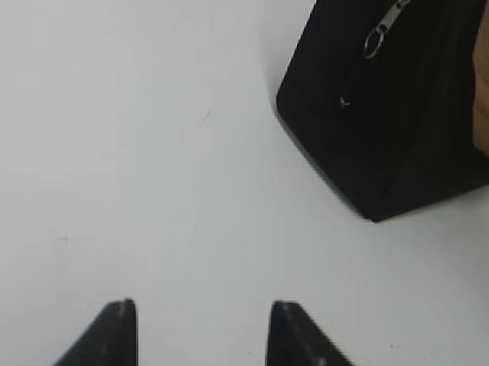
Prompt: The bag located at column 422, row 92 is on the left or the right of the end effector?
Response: right

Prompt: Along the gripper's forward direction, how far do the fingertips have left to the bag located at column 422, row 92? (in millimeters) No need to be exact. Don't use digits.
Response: two hundred four millimetres

